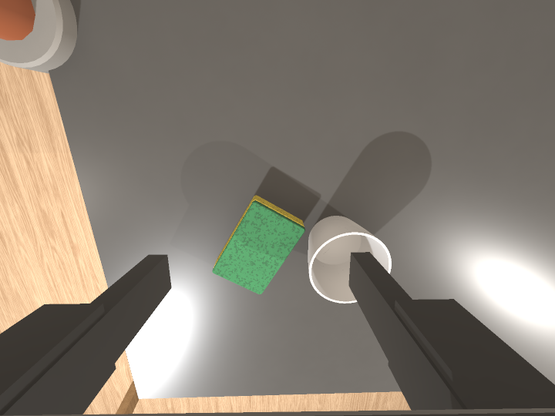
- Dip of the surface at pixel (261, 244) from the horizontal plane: 0 degrees
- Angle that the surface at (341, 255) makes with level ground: 0 degrees
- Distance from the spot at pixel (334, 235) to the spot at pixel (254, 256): 10 centimetres
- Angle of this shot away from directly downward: 20 degrees
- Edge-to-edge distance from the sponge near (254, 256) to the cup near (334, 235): 1 centimetre
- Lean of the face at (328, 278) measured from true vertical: 8 degrees
